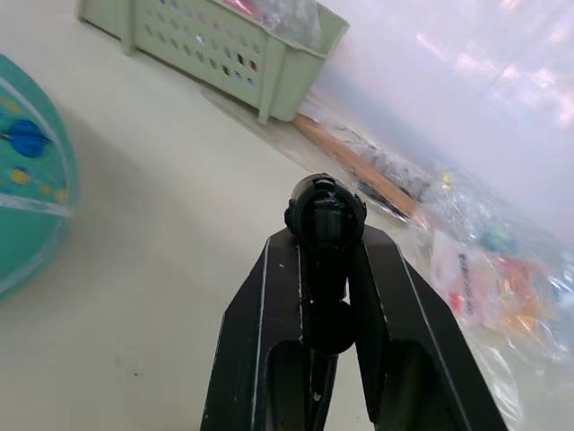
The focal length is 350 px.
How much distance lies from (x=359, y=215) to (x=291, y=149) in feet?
1.43

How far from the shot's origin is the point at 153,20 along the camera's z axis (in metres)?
0.43

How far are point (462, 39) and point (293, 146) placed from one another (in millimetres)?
357

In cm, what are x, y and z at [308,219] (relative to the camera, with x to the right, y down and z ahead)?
(0.6, 0.2, 8.2)

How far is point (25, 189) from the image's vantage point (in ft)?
0.66

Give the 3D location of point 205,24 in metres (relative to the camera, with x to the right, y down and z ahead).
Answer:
(-0.097, -0.229, 0.426)

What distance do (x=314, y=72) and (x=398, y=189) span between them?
22.2 cm

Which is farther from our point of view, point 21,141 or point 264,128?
point 264,128

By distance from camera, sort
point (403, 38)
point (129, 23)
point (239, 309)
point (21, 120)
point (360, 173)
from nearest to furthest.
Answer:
1. point (239, 309)
2. point (21, 120)
3. point (129, 23)
4. point (360, 173)
5. point (403, 38)

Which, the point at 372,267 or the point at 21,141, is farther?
the point at 21,141

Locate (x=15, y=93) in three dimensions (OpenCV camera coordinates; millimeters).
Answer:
(-143, -63, 185)

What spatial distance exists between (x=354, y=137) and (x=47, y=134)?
469 millimetres

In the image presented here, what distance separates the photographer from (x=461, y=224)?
0.53 m

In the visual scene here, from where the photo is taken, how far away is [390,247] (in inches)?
3.09

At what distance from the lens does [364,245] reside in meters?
0.08

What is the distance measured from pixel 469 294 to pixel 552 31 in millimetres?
433

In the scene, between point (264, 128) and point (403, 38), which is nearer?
point (264, 128)

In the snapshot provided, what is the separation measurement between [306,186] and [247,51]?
403 mm

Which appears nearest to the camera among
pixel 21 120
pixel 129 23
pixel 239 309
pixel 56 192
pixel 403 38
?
pixel 239 309

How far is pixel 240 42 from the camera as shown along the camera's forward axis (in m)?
0.43

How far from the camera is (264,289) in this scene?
0.07 meters

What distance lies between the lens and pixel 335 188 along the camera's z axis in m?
0.08

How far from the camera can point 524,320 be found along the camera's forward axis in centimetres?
45.0
